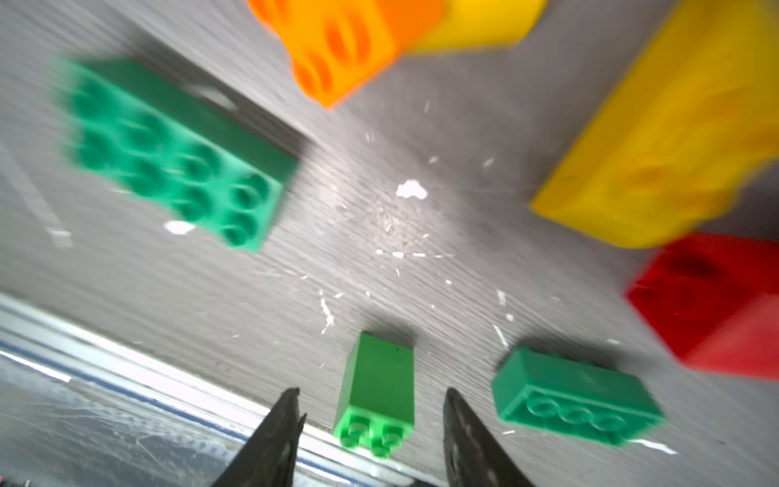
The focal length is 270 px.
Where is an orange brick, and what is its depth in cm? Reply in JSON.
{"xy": [342, 37], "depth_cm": 5.9}
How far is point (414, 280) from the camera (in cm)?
13.1
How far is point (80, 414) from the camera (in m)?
0.27
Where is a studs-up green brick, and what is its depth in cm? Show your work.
Pixel: (147, 136)
Endpoints: (139, 196), (192, 97)
Apparent size = √((192 - 139)² + (196 - 97)²) = 112 px
Physical size ≈ 3.7 cm
Depth = focal length × physical size / apparent size = 270 × 3.7 / 112 = 8.9 cm
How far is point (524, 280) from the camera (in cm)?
12.3
